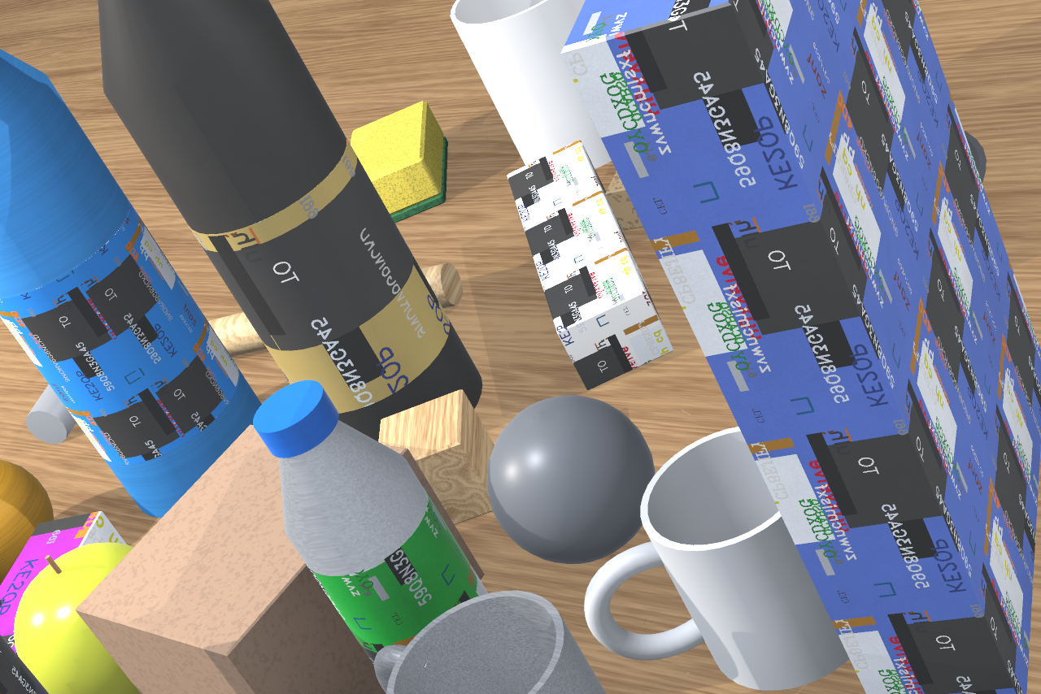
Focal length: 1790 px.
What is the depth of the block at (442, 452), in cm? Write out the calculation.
True size ≈ 6.1 cm
Edge pixels: (415, 406), (478, 515)
Size in pixels = √((478 - 415)² + (515 - 406)²) = 126 px
Depth = focal length · true size / size in pixels = 1790 · 6.1 / 126 = 86.7 cm
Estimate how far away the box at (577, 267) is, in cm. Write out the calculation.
True size ≈ 4.8 cm
Edge pixels: (541, 283), (627, 246)
Size in pixels = √((627 - 541)² + (283 - 246)²) = 94 px
Depth = focal length · true size / size in pixels = 1790 · 4.8 / 94 = 91.4 cm
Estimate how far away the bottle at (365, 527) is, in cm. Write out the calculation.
True size ≈ 11.0 cm
Edge pixels: (277, 391), (428, 623)
Size in pixels = √((428 - 277)² + (623 - 391)²) = 277 px
Depth = focal length · true size / size in pixels = 1790 · 11.0 / 277 = 71.1 cm
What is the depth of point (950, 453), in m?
0.591
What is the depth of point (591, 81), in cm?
49.9
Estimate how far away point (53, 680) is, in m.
0.813
